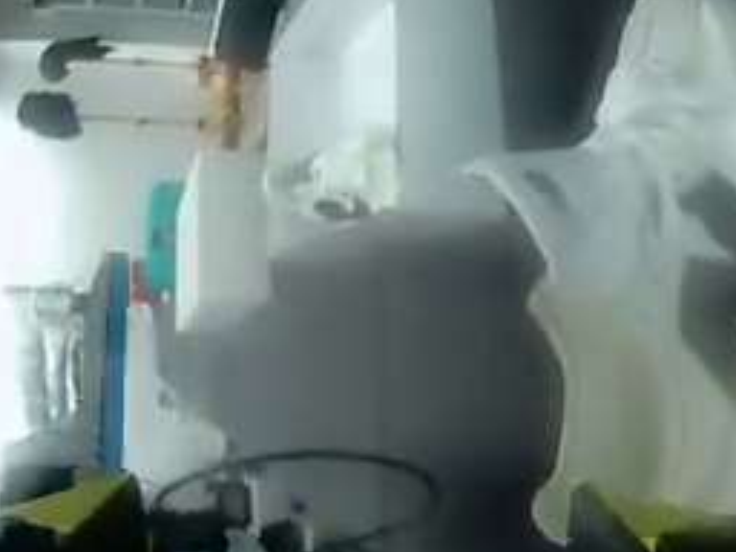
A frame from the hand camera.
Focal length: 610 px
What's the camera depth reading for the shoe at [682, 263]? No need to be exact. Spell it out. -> Twenty-two centimetres
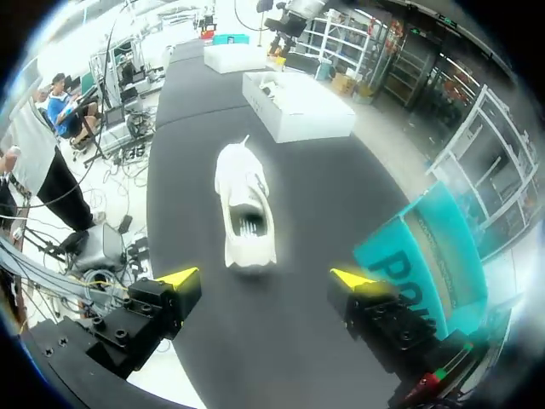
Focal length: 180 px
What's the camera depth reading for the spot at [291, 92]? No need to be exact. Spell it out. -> Sixty-two centimetres
